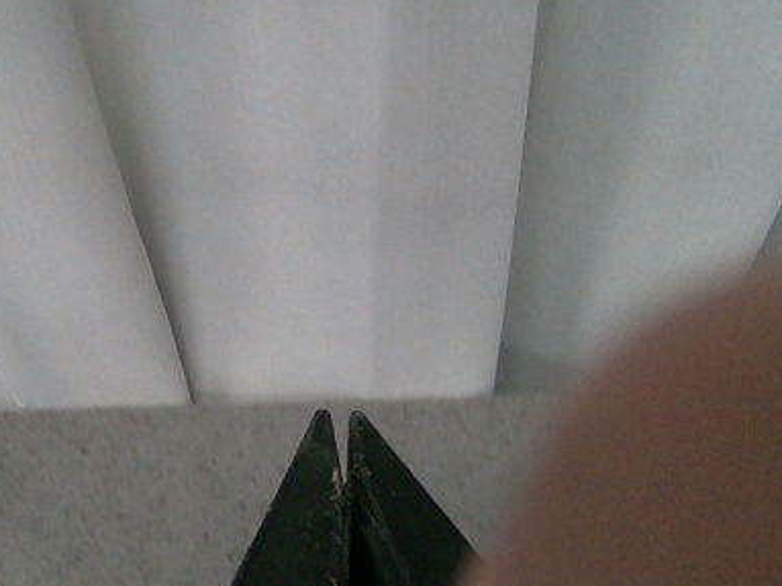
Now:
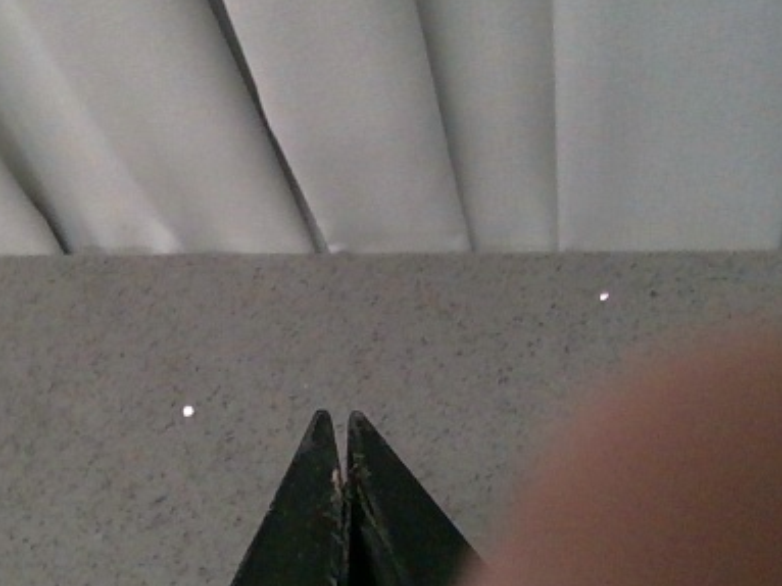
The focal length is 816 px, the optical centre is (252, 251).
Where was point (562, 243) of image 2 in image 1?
[16, 403]
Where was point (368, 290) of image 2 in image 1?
out of view
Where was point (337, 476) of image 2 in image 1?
on the gripper
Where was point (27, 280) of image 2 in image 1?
out of view
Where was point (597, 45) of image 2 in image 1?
out of view
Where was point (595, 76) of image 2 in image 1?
out of view
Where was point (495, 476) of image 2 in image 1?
out of view
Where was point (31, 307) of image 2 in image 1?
out of view
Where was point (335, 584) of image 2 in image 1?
on the gripper
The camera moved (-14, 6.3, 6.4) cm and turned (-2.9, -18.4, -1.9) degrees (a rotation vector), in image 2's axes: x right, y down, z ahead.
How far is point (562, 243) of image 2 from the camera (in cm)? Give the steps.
Same point in image 1: (16, 403)
Lens distortion: small
Corrected for the turn = (16, 403) rotated by (2.9, 18.4, 1.9) degrees = (281, 352)
Disparity in x = 281 - 562 = -281 px
Pixels from centre = 281 - 252 = 29 px
Depth = (focal length · move right - pixels from centre · move ahead) / disparity = (816 · (-14) - 29 · 6.4) / (-281) = (-11424 - 185.6) / (-281) = -11609.6 / (-281) = 41.3 cm
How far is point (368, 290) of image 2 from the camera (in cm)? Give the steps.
Same point in image 1: out of view, so can't triangulate
Depth ≈ 43.9 cm
